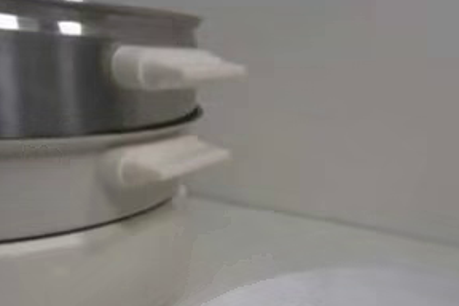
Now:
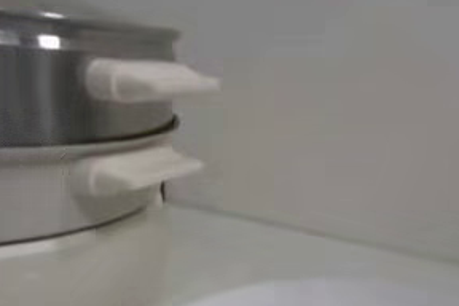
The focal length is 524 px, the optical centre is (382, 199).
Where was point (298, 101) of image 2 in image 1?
[317, 88]
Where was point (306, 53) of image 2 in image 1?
[325, 38]
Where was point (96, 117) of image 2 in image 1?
[122, 105]
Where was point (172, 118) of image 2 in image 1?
[195, 108]
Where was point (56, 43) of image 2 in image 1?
[78, 30]
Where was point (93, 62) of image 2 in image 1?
[118, 49]
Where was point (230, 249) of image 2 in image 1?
[252, 240]
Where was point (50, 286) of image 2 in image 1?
[79, 280]
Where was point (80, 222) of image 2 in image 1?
[107, 214]
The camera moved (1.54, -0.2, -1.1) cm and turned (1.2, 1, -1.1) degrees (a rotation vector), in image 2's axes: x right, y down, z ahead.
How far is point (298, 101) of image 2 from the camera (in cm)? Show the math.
Same point in image 1: (317, 88)
Lens distortion: small
Corrected for the turn = (317, 88) rotated by (-1.2, -1, 1.1) degrees = (310, 98)
Parallax in x = 310 - 298 = 12 px
Pixels from centre = 310 - 382 = -72 px
Depth = (focal length × move right - pixels from centre × move ahead) / parallax = (524 × 1.54 - (-72) × (-1.1)) / 12 = (806.96 - 79.2) / 12 = 727.76 / 12 = 60.6 cm
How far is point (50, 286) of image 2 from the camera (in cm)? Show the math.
Same point in image 1: (79, 280)
Lens distortion: small
Corrected for the turn = (79, 280) rotated by (-1.2, -1, 1.1) degrees = (64, 286)
Parallax in x = 64 - 50 = 14 px
Pixels from centre = 64 - 382 = -318 px
Depth = (focal length × move right - pixels from centre × move ahead) / parallax = (524 × 1.54 - (-318) × (-1.1)) / 14 = (806.96 - 349.8) / 14 = 457.16 / 14 = 32.7 cm
